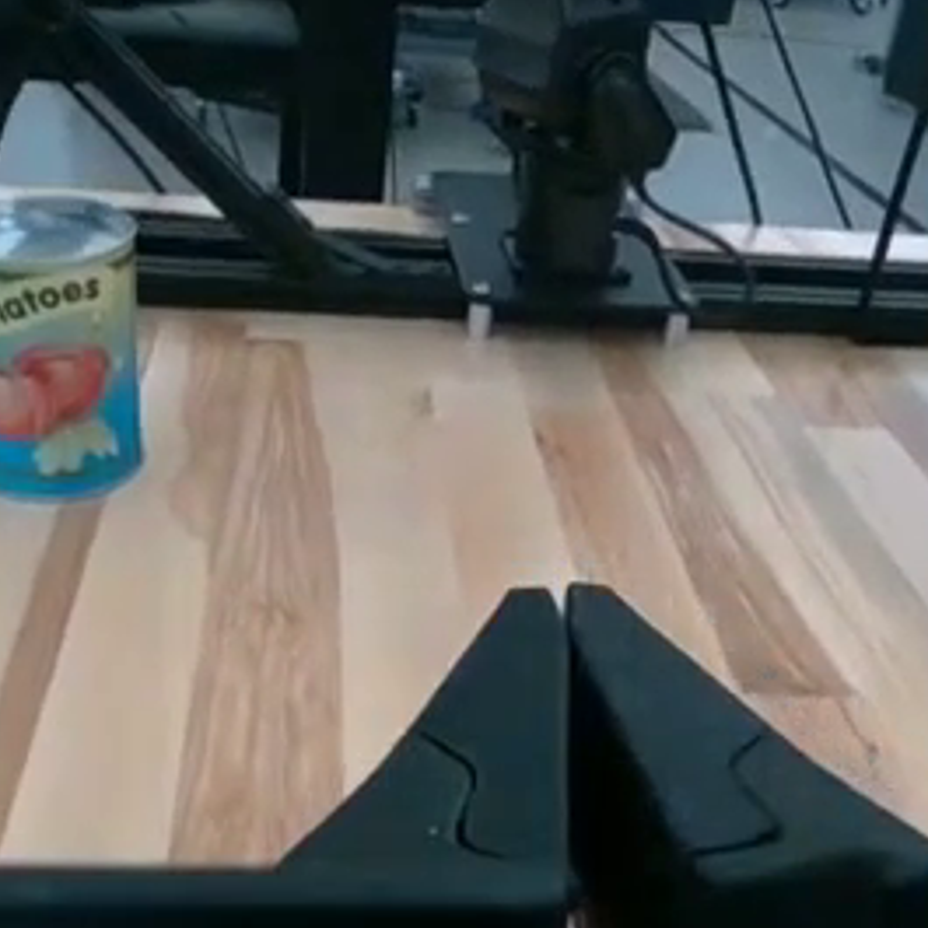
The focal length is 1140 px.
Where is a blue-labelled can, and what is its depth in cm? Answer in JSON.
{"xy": [43, 246], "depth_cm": 40.7}
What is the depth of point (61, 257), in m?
0.40
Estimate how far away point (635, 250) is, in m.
0.66
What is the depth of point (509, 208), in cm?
69.8
